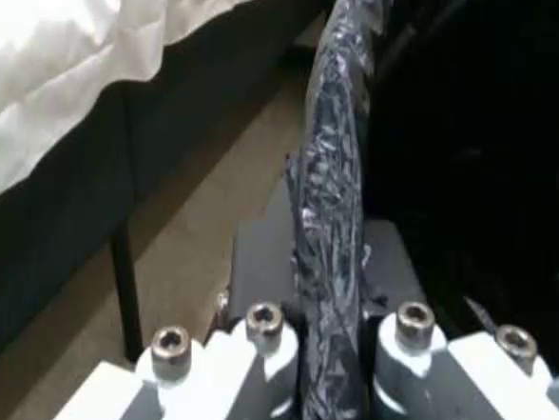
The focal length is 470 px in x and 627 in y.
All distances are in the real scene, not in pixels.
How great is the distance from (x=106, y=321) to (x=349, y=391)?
2.215 ft

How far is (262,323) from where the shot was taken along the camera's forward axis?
93mm

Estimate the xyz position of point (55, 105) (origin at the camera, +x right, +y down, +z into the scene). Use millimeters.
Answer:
(-159, -56, 325)

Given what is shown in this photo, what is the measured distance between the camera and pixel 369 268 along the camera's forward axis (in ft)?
0.351

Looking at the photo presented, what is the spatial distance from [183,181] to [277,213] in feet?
2.873

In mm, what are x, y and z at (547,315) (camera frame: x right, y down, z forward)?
(127, 38, 223)

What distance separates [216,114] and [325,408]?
647 millimetres

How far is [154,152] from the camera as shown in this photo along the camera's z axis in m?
0.567

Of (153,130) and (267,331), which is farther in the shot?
(153,130)

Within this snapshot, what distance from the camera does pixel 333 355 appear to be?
91 millimetres

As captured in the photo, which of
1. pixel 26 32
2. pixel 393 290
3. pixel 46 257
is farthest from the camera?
pixel 46 257

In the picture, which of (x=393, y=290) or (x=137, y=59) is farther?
(x=137, y=59)

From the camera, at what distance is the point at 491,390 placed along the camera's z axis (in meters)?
0.070

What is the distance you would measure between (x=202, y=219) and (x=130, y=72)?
48.9 centimetres

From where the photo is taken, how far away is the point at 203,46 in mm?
623

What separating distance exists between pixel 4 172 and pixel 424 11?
0.266m

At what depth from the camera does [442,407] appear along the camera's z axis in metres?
0.080

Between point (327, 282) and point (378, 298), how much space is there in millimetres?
12

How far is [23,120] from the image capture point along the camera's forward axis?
11.69 inches

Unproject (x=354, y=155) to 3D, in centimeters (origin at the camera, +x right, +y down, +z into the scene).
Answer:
(1.8, -1.0, 11.1)

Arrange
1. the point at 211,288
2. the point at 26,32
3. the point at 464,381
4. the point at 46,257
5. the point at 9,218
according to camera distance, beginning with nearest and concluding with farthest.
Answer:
1. the point at 464,381
2. the point at 26,32
3. the point at 9,218
4. the point at 46,257
5. the point at 211,288

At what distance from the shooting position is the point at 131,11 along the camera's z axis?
0.377 meters

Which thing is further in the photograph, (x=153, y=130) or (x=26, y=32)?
(x=153, y=130)
